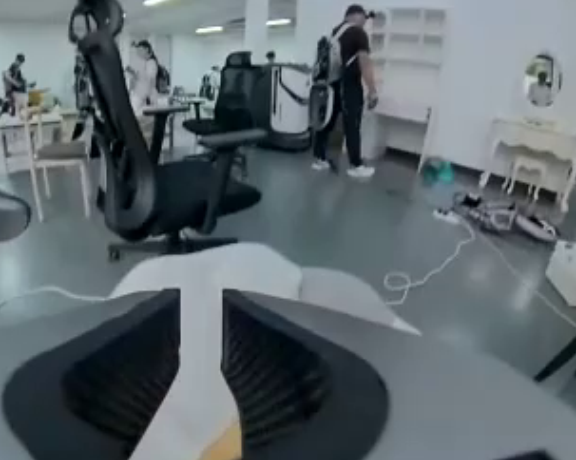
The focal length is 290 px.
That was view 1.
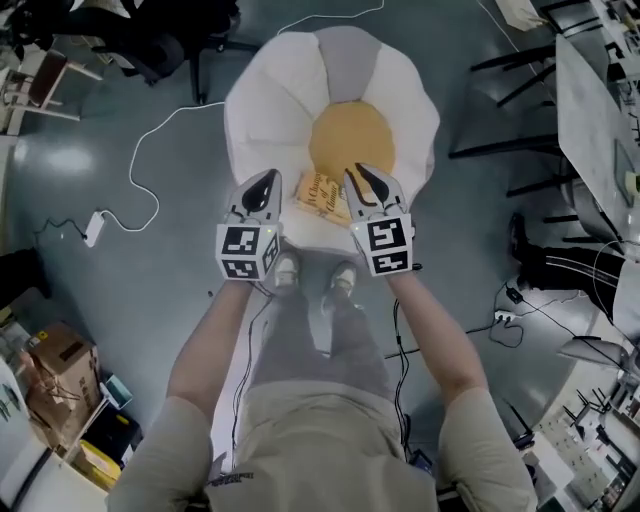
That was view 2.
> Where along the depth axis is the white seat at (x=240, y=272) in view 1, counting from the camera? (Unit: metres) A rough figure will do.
approx. 0.7 meters
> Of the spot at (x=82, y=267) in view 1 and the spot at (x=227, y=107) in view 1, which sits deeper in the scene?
the spot at (x=227, y=107) in view 1
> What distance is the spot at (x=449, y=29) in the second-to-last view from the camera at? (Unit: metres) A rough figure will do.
approx. 2.8 meters
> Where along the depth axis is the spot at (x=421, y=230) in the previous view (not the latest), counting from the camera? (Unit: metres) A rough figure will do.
approx. 2.1 meters
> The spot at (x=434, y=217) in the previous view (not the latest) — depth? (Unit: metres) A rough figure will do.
approx. 2.3 meters
